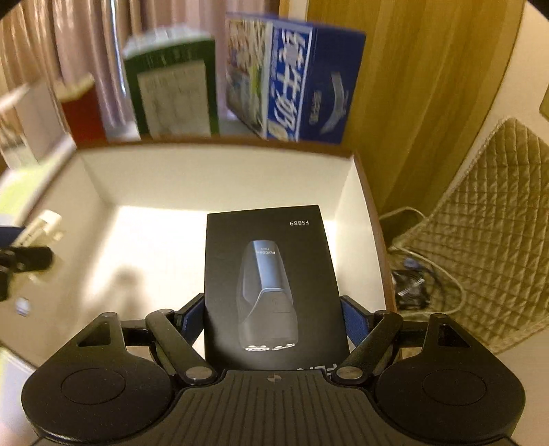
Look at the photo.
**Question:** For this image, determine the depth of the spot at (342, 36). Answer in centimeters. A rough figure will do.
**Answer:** 24 cm

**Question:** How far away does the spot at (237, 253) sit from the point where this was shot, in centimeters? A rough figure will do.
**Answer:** 14 cm

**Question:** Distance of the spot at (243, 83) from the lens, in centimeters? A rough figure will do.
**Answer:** 41 cm

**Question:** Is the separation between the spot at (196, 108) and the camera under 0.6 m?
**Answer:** Yes

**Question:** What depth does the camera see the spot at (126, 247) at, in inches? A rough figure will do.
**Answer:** 12 in

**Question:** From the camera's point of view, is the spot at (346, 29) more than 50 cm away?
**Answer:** No

